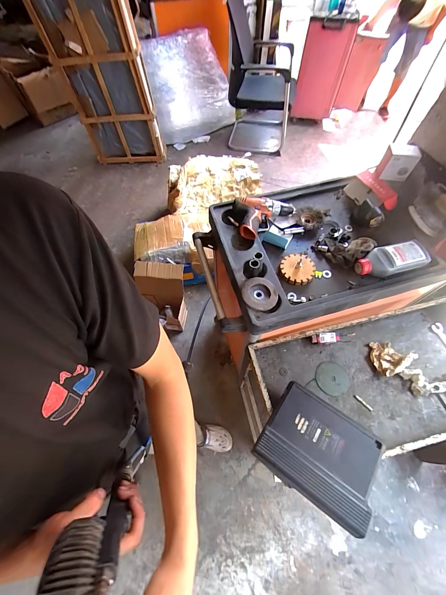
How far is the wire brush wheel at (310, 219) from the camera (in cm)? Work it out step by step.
Opposite edges: (295, 217), (324, 217)
True span ≈ 8.5 cm
Span in pixels = 324 − 295 = 29 px
Focal length ≈ 250 px
Depth = focal length × true span ÷ span in pixels = 250 × 8.5 ÷ 29 = 73.3 cm
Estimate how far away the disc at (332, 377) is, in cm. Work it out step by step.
Opposite edges: (332, 361), (332, 396)
True span ≈ 10.2 cm
Span in pixels = 396 − 361 = 35 px
Depth = focal length × true span ÷ span in pixels = 250 × 10.2 ÷ 35 = 72.9 cm
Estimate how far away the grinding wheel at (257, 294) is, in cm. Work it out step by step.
Opposite edges: (241, 294), (278, 294)
True span ≈ 9.2 cm
Span in pixels = 278 − 241 = 37 px
Depth = focal length × true span ÷ span in pixels = 250 × 9.2 ÷ 37 = 62.2 cm
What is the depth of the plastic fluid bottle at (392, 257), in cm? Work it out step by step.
Opposite edges: (354, 270), (428, 252)
True span ≈ 19.4 cm
Span in pixels = √((428 − 354)² + (270 − 252)²) = 76 px
Depth = focal length × true span ÷ span in pixels = 250 × 19.4 ÷ 76 = 63.8 cm
